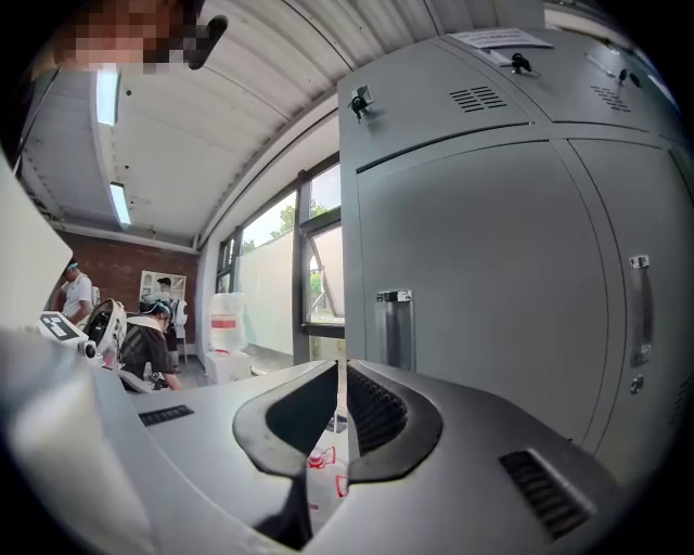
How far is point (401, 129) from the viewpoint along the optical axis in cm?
17.8

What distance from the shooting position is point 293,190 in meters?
1.65

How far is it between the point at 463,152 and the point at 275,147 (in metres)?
1.79

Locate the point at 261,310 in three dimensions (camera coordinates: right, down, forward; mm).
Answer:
(-976, 377, 1801)

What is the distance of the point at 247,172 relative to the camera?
1525 mm

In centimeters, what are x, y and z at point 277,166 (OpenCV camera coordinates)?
(-68.6, -114.2, 141.0)

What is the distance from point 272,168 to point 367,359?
6.302ft

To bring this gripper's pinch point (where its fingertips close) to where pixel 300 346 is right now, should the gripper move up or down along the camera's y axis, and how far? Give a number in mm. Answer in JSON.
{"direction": "down", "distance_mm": 495}

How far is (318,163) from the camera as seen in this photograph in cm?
143.0

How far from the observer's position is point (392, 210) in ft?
0.59

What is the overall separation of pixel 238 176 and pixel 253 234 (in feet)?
2.76

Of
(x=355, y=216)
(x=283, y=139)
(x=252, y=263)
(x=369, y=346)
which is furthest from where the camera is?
(x=252, y=263)

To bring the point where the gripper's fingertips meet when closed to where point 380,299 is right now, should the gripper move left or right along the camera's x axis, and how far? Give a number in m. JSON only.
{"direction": "right", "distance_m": 0.045}

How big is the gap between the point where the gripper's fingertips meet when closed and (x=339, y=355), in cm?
117.2

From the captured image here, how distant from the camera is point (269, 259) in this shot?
70.19 inches

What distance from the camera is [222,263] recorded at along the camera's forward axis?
2.89 meters

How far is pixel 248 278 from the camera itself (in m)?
2.09

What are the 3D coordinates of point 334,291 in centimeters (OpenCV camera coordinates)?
(-7.9, 9.7, 126.4)

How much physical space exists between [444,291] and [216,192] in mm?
3040

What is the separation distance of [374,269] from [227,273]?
3.30 m

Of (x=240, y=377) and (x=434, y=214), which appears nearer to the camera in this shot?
(x=434, y=214)

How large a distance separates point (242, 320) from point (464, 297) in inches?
56.39

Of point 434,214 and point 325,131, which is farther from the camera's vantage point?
point 325,131

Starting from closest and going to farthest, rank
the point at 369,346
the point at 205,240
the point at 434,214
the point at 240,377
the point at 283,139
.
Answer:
the point at 434,214, the point at 369,346, the point at 240,377, the point at 283,139, the point at 205,240

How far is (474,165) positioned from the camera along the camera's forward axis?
127 mm

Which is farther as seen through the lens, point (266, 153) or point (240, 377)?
point (266, 153)

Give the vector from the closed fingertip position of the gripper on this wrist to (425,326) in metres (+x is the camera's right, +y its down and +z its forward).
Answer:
(0.084, -0.007, 0.038)
